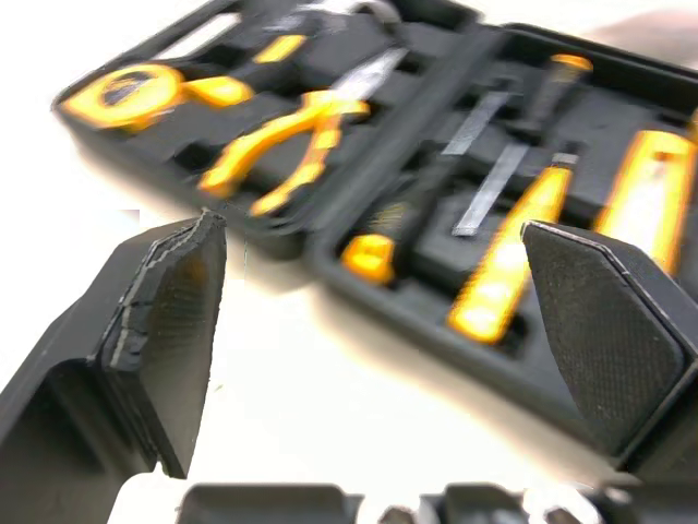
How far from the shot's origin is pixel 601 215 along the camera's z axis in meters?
0.20

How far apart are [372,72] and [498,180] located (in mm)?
105

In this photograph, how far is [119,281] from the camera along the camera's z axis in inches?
2.51

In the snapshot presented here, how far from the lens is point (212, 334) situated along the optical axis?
8.5 cm

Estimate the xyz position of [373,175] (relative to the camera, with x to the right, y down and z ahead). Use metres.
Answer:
(0.013, -0.044, 0.222)

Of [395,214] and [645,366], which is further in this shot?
[395,214]

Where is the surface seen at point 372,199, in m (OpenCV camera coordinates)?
(0.012, -0.031, 0.212)

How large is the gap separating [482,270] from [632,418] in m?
0.13

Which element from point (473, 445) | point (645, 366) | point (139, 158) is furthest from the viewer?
point (139, 158)

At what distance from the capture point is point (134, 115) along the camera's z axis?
0.24 metres

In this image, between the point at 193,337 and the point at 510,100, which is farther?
the point at 510,100

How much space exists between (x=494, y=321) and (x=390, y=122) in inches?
5.01

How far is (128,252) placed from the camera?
70 millimetres

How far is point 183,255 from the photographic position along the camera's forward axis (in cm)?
6.9

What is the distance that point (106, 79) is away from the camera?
264 millimetres

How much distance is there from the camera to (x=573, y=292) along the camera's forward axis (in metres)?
0.08

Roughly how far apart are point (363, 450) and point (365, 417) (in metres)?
0.01

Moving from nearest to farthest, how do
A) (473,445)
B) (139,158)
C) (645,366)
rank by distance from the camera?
1. (645,366)
2. (473,445)
3. (139,158)

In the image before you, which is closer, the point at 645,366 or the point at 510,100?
the point at 645,366

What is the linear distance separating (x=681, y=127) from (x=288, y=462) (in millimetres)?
271

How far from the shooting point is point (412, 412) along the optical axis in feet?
0.58

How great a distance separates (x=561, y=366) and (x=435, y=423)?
0.10m

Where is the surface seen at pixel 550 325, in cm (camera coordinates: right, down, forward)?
(4.2, 1.3, 8.9)
